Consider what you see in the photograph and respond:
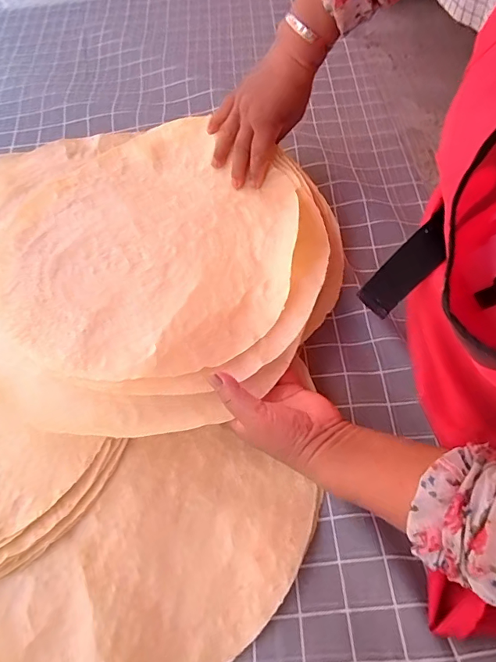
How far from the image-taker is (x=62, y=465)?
1.422 feet

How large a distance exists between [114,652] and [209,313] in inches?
11.51

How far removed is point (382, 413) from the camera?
466 mm

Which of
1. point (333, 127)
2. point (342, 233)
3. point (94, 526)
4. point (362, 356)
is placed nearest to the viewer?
point (94, 526)

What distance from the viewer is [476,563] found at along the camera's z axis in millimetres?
277

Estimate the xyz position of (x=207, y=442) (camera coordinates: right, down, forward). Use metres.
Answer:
(-0.039, 0.108, 0.451)

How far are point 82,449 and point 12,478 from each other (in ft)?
0.23

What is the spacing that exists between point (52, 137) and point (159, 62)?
0.22 m

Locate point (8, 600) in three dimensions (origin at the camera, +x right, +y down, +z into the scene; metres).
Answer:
(-0.203, 0.227, 0.402)

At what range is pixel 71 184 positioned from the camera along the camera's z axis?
57.0 centimetres

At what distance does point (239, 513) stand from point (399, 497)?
0.17m

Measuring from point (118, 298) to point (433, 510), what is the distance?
13.78 inches

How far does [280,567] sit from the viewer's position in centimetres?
39.9

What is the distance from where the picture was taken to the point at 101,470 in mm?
434

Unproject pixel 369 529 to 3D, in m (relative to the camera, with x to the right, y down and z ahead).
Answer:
(0.109, 0.174, 0.408)

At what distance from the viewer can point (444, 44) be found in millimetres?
1893

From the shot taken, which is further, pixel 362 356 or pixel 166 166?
pixel 166 166

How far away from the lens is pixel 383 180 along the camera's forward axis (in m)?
0.59

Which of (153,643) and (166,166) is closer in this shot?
(153,643)

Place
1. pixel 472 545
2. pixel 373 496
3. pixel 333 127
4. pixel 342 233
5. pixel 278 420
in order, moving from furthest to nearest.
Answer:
pixel 333 127 > pixel 342 233 > pixel 278 420 > pixel 373 496 > pixel 472 545

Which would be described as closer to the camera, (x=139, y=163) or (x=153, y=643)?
(x=153, y=643)

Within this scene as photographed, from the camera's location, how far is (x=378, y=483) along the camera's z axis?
0.33 metres

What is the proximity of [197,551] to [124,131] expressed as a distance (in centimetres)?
56.6
